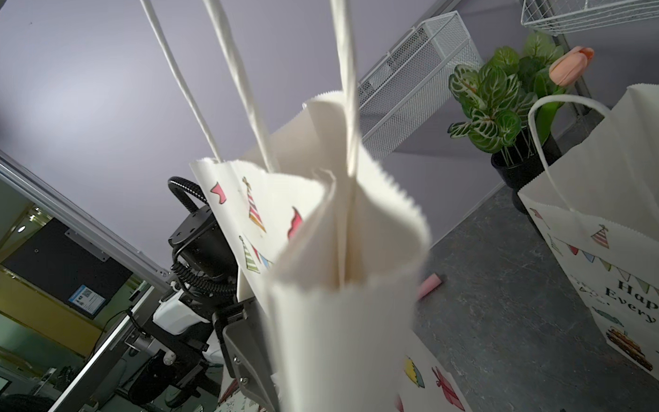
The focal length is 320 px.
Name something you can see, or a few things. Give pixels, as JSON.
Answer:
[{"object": "pinched bag", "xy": [336, 319]}]

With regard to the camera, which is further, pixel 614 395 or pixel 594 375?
pixel 594 375

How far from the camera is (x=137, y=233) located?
77.4 centimetres

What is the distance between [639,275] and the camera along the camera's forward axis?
23.7 centimetres

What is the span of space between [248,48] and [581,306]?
0.722 metres

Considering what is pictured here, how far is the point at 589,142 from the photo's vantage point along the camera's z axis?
297 millimetres

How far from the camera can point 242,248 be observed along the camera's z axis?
16.9cm

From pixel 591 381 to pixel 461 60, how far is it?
1.578ft

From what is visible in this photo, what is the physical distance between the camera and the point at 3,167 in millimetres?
675

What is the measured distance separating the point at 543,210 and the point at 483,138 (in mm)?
205

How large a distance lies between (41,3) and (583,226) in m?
0.895

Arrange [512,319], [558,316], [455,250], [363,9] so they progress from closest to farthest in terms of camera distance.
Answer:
1. [558,316]
2. [512,319]
3. [363,9]
4. [455,250]

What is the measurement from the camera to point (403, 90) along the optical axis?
689mm

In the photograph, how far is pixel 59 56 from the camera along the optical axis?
64.1cm

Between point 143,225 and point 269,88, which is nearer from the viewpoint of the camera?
point 269,88

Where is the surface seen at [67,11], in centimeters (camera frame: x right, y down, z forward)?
(-48.5, -33.3, 61.9)

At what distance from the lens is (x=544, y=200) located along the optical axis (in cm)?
30.5

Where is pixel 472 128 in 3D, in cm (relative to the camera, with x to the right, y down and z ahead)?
(21.3, -10.6, 47.4)
